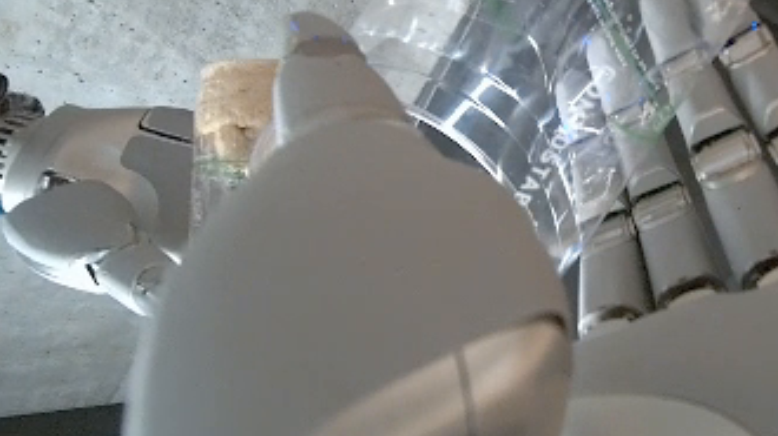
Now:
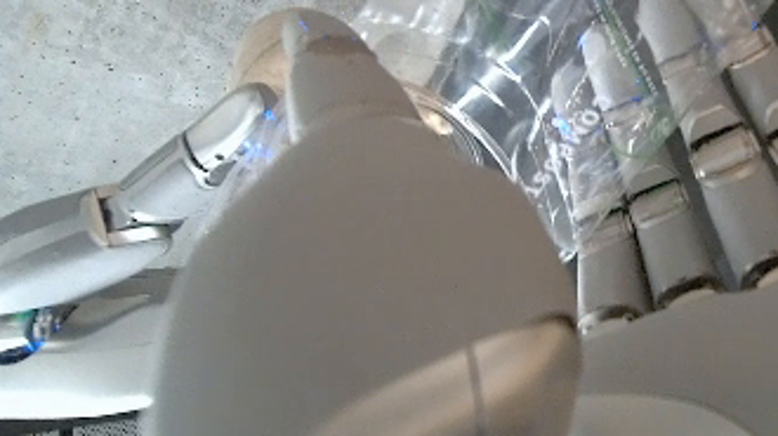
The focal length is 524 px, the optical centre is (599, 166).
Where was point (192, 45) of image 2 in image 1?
[169, 58]
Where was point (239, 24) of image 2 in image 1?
[221, 38]
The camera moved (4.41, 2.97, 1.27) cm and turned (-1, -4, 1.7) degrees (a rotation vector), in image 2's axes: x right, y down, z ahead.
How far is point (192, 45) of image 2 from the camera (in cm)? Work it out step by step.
Match in image 1: (169, 58)
Lens distortion: small, but non-square pixels can throw off triangulation
Depth by eye ≈ 86.9 cm
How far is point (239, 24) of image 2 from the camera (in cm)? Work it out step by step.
Match in image 1: (221, 38)
Lens distortion: small, but non-square pixels can throw off triangulation
Depth by eye ≈ 88.6 cm
